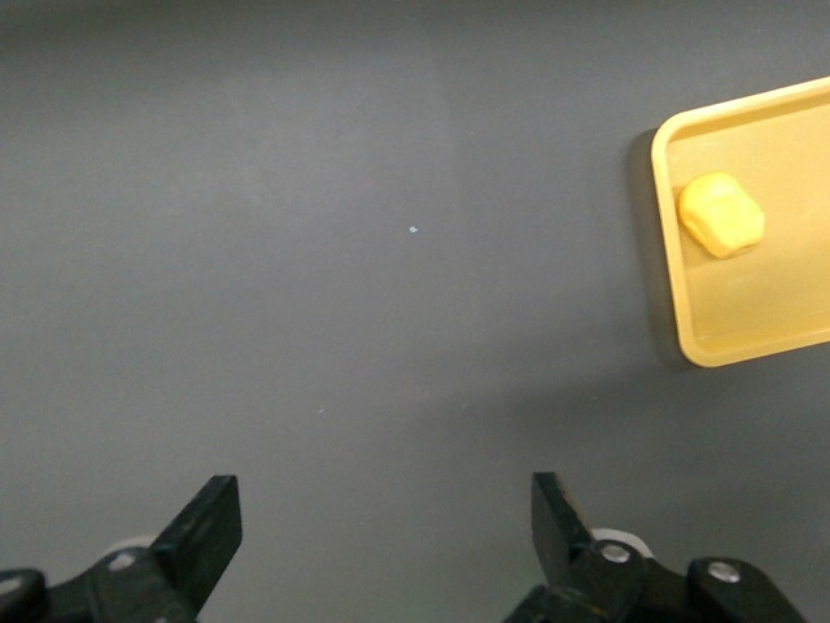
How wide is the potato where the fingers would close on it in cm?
Around 8.4 centimeters, I'd say.

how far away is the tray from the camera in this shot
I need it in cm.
It's about 51.3 centimeters away.

